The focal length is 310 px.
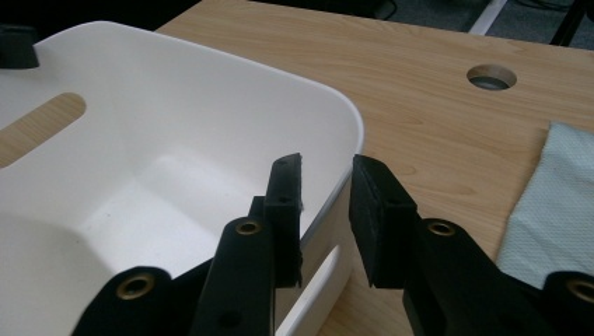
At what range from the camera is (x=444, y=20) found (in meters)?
1.537

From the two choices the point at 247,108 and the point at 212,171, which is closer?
the point at 247,108

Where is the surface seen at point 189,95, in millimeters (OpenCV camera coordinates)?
(-83, -56, 237)

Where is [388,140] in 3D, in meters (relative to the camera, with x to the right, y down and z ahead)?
(0.093, -0.027, 0.308)

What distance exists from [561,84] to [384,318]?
12.28 inches

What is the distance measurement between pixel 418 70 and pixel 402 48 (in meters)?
0.054

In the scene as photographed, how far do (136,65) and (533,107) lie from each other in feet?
1.240

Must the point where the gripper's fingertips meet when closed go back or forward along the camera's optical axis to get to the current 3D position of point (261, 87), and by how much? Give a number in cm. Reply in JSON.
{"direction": "forward", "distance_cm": 7.9}

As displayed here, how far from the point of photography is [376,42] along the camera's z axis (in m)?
0.424

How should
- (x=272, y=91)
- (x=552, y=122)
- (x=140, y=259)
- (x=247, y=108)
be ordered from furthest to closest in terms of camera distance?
(x=552, y=122) → (x=140, y=259) → (x=247, y=108) → (x=272, y=91)

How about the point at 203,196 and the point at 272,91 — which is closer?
the point at 272,91

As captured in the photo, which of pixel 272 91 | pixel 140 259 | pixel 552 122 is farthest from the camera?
pixel 552 122

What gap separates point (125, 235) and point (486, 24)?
1721 millimetres

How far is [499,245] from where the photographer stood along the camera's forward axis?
22.7cm

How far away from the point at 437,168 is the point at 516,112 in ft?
0.367

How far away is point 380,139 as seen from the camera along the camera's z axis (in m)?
0.311

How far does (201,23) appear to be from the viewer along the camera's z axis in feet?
1.829

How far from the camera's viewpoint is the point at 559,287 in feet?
0.182

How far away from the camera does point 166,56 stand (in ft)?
0.751

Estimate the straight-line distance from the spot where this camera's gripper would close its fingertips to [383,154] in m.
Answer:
0.201

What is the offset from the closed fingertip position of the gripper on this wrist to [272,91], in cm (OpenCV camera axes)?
(-2.4, -5.4, 7.7)

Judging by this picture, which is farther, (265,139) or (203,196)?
(203,196)

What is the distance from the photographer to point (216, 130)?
9.68 inches

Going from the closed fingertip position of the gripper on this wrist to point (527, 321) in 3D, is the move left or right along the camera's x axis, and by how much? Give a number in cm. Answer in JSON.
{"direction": "right", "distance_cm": 2.6}

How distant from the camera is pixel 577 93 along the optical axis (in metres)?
0.309

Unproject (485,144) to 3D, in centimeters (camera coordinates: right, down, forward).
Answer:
(17.8, -2.1, 28.6)
